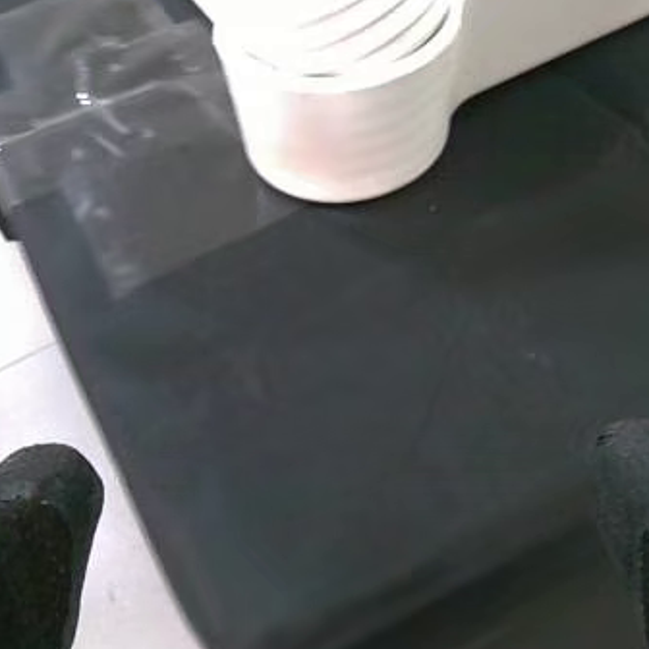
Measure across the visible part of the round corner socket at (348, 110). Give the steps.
True size: about 6.3 cm
Edge pixels: (237, 118), (457, 104)
Apparent size = sqrt((457 - 237)^2 + (118 - 104)^2) = 220 px
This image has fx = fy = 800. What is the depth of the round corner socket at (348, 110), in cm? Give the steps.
Distance from the camera = focal length * true size / apparent size = 800 * 6.3 / 220 = 22.9 cm
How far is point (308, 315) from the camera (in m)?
0.212
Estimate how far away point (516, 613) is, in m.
0.182
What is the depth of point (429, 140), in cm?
22.3
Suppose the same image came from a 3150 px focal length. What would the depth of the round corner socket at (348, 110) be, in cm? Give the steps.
Distance from the camera = focal length * true size / apparent size = 3150 * 6.3 / 220 = 90.2 cm
